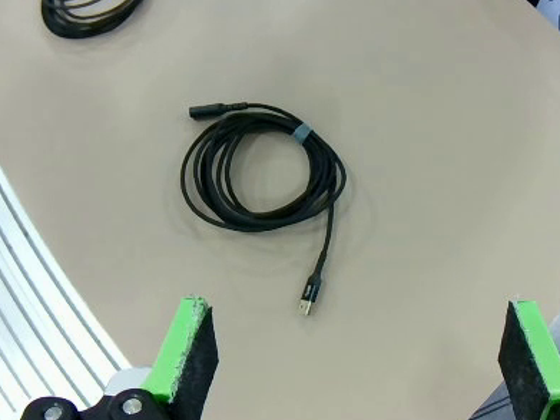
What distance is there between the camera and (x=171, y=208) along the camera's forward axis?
18.75 inches

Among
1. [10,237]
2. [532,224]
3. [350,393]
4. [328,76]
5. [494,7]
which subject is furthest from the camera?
[10,237]

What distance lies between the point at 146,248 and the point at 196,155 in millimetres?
99

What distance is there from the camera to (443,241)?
0.468m

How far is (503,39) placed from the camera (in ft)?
1.763

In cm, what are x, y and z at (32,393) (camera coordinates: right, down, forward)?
(-30.5, 22.4, 55.8)

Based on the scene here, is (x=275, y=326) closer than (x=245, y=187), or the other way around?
(x=275, y=326)

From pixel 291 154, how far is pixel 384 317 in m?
0.176

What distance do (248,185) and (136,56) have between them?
0.191 metres

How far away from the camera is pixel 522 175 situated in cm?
48.9

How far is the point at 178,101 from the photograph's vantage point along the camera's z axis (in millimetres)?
509

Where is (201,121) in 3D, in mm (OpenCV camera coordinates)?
(-78, -86, 501)

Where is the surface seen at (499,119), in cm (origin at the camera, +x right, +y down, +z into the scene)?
(23.0, -9.4, 50.6)

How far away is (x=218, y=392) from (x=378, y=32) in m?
0.400

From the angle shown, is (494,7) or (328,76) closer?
(328,76)

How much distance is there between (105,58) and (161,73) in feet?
0.229

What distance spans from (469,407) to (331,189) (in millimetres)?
238

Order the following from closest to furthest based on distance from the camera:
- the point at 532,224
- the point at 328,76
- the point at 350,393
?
the point at 350,393
the point at 532,224
the point at 328,76

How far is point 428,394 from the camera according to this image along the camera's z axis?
42.8 centimetres

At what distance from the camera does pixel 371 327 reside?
0.446 metres

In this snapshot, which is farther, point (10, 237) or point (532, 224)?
point (10, 237)

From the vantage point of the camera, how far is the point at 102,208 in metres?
0.476

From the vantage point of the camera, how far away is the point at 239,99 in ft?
1.671
